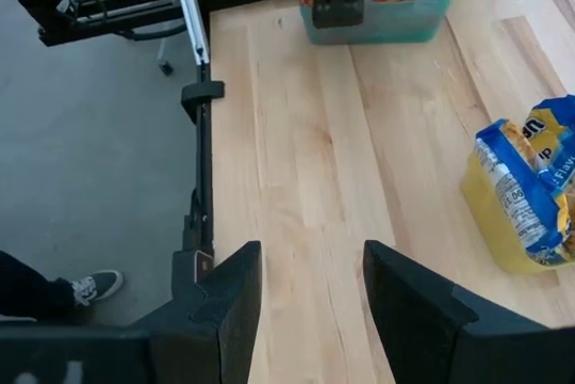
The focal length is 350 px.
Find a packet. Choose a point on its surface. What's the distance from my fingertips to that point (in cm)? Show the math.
Where the fingertips would meet: at (316, 253), depth: about 10.9 cm
Packet: at (536, 211), depth: about 25.2 cm
Forward = object depth - fingertip depth = 25.2 - 10.9 = 14.3 cm
Right of the fingertips: about 17.6 cm
Down from the fingertips: about -0.6 cm
Straight-line distance = sqrt(forward^2 + right^2 + down^2) = sqrt(14.3^2 + 17.6^2 + (-0.6)^2) = 22.7 cm
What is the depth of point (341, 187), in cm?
39.4
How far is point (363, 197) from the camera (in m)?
0.384
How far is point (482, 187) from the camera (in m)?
0.316
